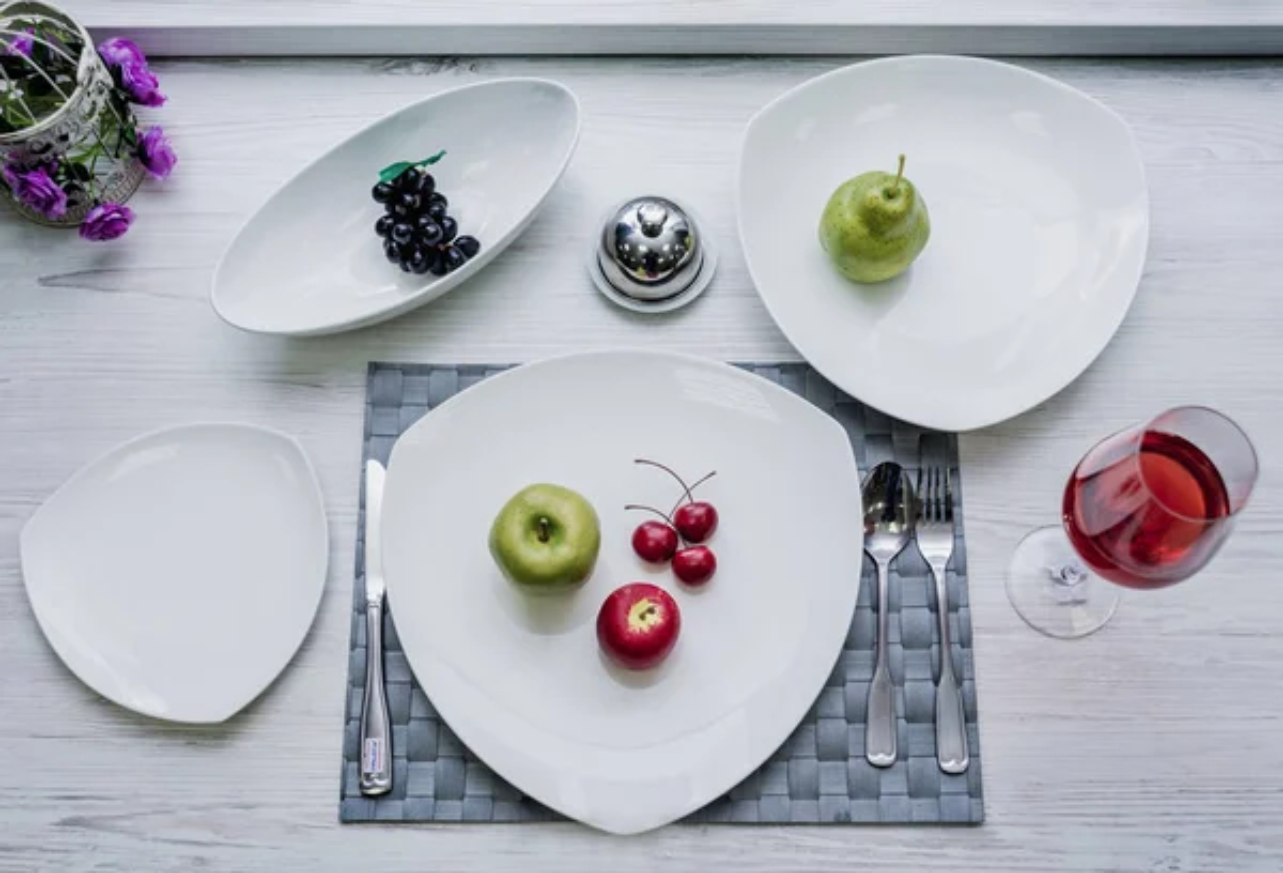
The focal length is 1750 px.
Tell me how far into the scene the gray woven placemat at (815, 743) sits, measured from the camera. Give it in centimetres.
118.6
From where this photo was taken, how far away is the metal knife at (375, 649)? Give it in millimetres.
1196
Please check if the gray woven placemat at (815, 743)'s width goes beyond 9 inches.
Yes.
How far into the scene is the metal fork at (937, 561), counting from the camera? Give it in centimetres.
121.1
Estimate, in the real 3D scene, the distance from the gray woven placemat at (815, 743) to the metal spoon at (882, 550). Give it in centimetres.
13.9
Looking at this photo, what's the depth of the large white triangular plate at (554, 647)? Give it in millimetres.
1193
